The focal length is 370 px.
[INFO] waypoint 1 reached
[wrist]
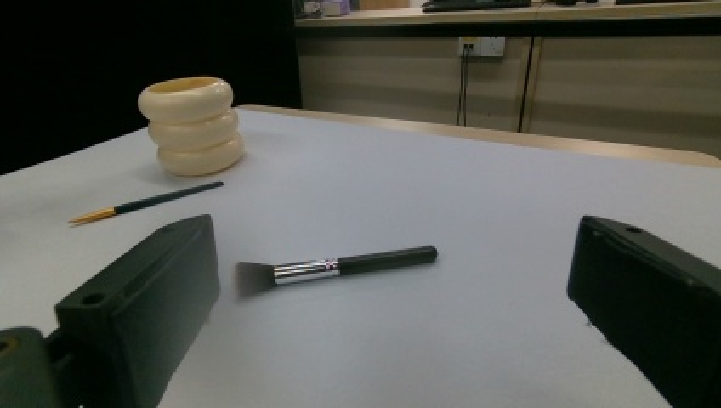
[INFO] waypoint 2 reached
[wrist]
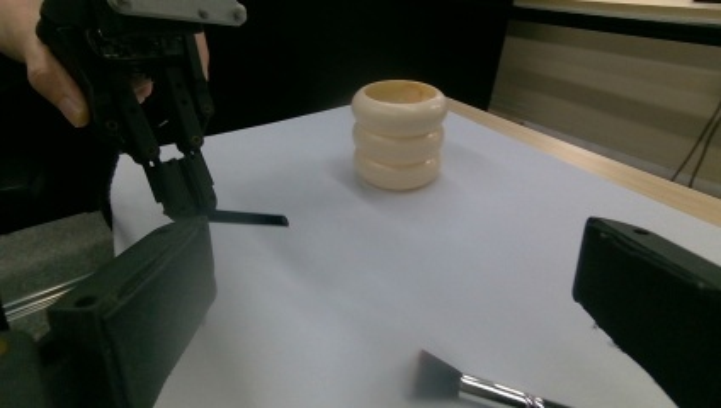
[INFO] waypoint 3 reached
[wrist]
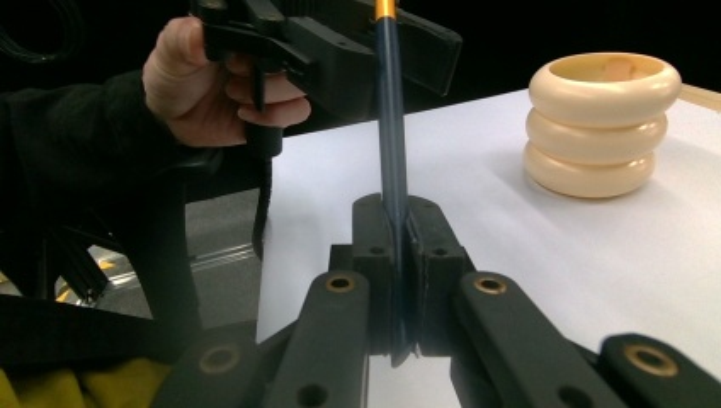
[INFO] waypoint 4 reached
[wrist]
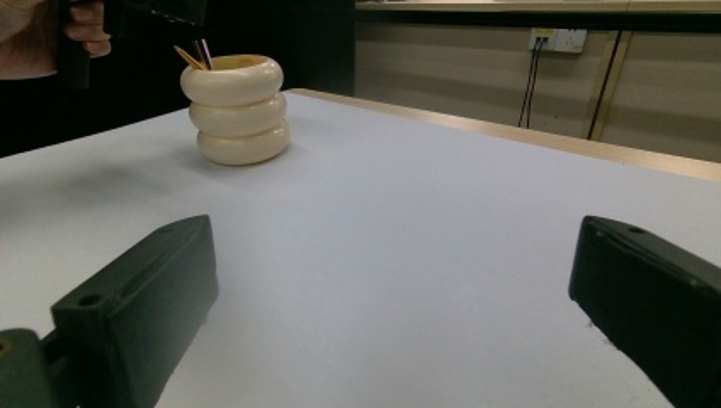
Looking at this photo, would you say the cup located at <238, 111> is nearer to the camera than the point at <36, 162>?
yes

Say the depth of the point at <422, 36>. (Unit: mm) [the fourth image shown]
about 1520 mm

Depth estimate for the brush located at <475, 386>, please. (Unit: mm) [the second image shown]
about 220 mm

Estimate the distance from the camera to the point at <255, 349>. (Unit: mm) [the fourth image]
about 200 mm

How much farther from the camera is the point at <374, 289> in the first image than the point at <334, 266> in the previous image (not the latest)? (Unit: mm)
169 mm

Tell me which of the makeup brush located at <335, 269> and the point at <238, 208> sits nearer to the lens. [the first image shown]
the makeup brush located at <335, 269>

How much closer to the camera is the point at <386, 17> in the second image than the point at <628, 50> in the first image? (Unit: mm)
223 mm

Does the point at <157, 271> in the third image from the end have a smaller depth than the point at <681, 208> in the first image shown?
yes

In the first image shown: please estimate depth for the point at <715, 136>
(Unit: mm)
about 1244 mm

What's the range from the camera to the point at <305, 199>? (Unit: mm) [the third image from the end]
about 402 mm

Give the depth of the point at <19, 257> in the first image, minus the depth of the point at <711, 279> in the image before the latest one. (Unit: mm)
88 mm

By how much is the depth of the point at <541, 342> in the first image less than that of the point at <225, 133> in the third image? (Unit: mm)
56 mm

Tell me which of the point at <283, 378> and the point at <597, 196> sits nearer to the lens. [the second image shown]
the point at <283, 378>

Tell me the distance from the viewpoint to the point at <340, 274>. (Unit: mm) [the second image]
about 309 mm

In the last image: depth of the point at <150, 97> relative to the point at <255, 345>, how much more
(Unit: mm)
about 662 mm

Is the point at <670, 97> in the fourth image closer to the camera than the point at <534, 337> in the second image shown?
no

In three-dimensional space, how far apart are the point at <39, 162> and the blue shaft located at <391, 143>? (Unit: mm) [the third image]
about 336 mm

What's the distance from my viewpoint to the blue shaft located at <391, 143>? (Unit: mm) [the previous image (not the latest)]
about 110 mm

